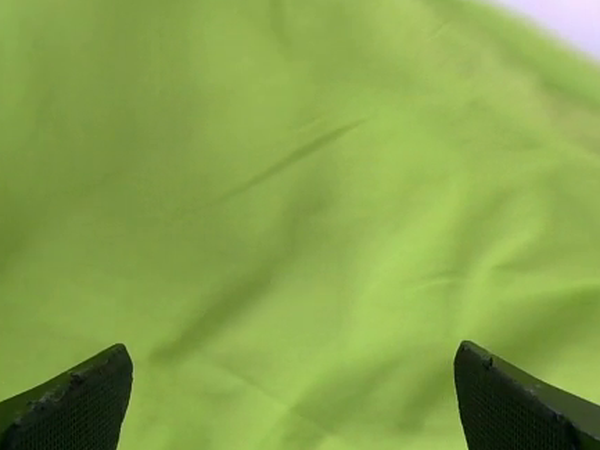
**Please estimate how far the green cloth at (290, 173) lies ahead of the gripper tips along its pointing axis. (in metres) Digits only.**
0.104

